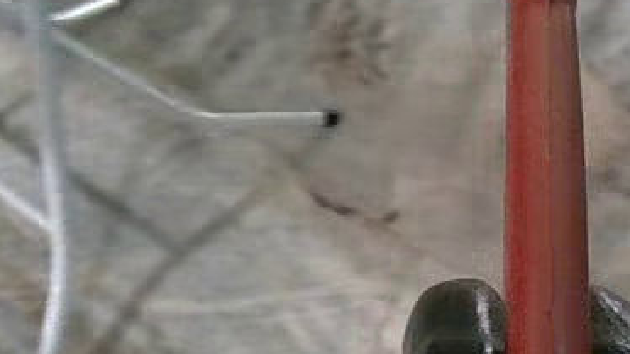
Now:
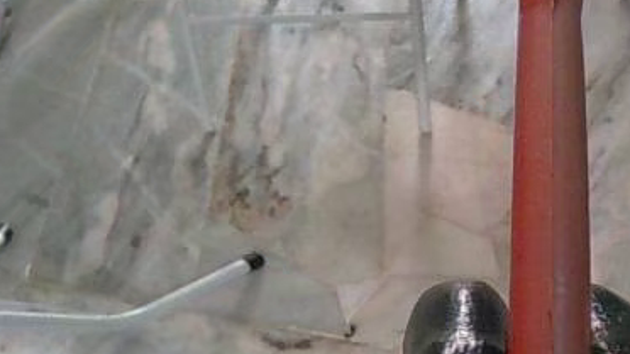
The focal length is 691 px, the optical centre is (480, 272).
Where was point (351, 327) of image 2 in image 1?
[391, 214]
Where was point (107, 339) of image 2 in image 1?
[173, 130]
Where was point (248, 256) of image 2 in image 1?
[326, 111]
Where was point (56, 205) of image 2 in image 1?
out of view
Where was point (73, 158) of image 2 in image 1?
out of view
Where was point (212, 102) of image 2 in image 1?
out of view
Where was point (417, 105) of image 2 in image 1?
hidden
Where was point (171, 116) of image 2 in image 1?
out of view
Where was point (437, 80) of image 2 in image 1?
hidden
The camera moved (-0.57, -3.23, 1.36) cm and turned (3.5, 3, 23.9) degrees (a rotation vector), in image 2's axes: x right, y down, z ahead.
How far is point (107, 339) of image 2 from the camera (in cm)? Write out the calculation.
In image 1: (173, 130)
Lens distortion: small
Without the rotation = (173, 130) rotated by (-3.5, -3, -23.9) degrees = (108, 316)
Parallax in y = 316 - 339 = -23 px
Pixels from centre = 316 - 272 = 44 px
Depth = (focal length × move down - pixels from centre × move ahead) / parallax = (691 × (-3.23) - 44 × 1.36) / (-23) = (-2231.93 - 59.84) / (-23) = -2291.77 / (-23) = 99.6 cm
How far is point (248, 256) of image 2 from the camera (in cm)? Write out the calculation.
In image 1: (326, 111)
Lens distortion: small
Without the rotation = (326, 111) rotated by (-3.5, -3, -23.9) degrees = (246, 235)
Parallax in y = 235 - 256 = -21 px
Pixels from centre = 235 - 272 = -37 px
Depth = (focal length × move down - pixels from centre × move ahead) / parallax = (691 × (-3.23) - (-37) × 1.36) / (-21) = (-2231.93 - (-50.32)) / (-21) = -2181.61 / (-21) = 103.9 cm
